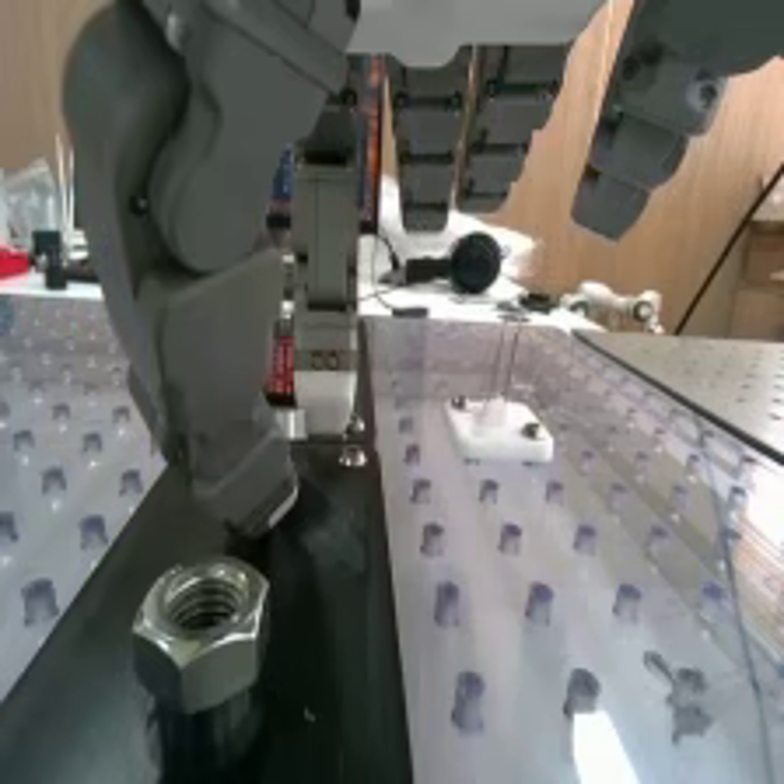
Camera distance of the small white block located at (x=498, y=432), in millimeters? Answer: About 195 millimeters from the camera.
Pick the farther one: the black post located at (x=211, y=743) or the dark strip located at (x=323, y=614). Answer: The dark strip lies farther out.
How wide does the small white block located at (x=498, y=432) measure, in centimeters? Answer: 2.7 centimeters, roughly.
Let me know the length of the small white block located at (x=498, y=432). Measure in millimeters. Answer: Around 40 millimeters long.
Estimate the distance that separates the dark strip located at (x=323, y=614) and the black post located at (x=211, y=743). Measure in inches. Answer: ~1.2 inches
